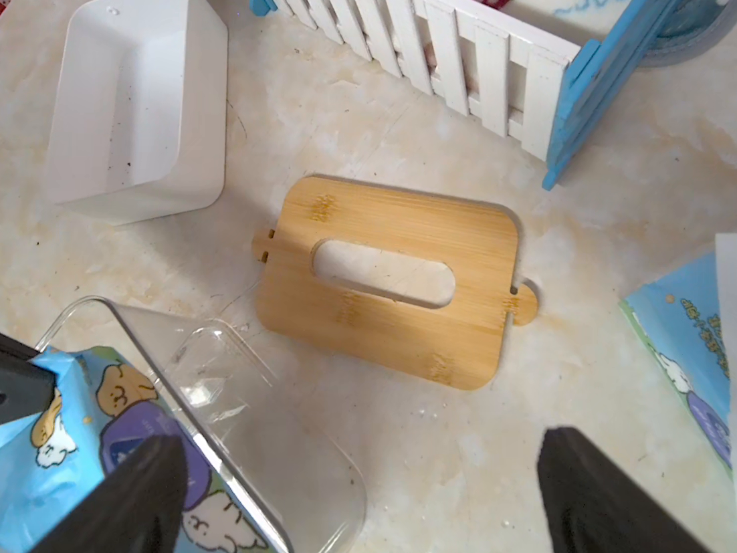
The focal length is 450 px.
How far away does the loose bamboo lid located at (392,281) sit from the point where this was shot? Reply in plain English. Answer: Measured from the camera, the loose bamboo lid located at (392,281) is 31.3 centimeters away.
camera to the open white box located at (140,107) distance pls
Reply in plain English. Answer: The distance from the camera to the open white box located at (140,107) is 42.6 centimeters.
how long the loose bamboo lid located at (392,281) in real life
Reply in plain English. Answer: Tip to tip, the loose bamboo lid located at (392,281) measures about 20.1 centimeters.
